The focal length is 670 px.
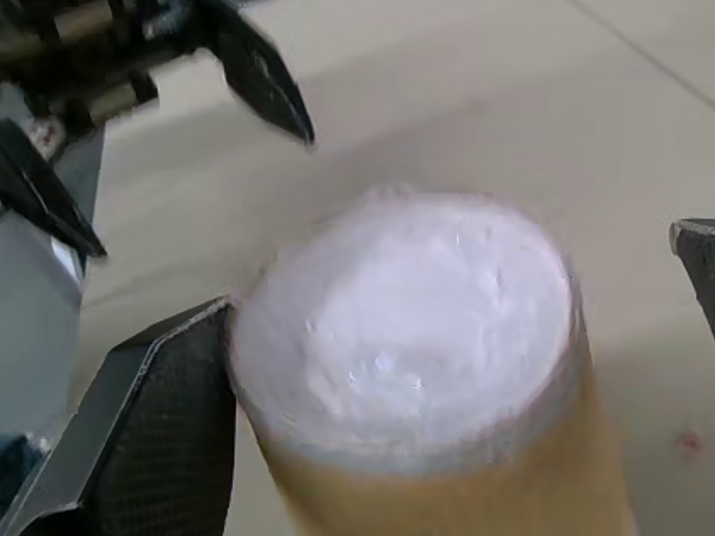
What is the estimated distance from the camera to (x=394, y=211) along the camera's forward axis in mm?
112

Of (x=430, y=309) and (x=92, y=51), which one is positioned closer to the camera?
(x=430, y=309)

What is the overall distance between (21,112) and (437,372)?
18.9 centimetres

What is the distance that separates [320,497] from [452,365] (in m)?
0.03

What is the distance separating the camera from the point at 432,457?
0.269ft

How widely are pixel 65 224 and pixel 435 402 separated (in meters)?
0.15

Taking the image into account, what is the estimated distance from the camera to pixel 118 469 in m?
0.07

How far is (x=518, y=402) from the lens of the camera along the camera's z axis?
81mm

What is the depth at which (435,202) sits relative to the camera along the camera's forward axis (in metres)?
0.11

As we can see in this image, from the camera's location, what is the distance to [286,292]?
103 mm

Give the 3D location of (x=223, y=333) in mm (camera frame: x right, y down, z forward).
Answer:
(-20, 10, 101)

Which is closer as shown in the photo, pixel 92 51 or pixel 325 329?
pixel 325 329

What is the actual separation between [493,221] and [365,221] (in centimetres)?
2.1

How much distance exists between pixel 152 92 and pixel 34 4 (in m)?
0.05

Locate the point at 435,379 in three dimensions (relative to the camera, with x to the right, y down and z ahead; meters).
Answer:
(0.010, 0.015, 0.088)

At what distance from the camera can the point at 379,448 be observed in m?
0.08

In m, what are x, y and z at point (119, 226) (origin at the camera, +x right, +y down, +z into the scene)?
(-0.135, -0.024, 0.388)

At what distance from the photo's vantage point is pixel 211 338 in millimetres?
97

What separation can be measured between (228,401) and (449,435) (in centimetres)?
3.4

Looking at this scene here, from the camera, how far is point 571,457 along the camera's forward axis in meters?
0.09

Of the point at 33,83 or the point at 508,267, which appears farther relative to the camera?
the point at 33,83
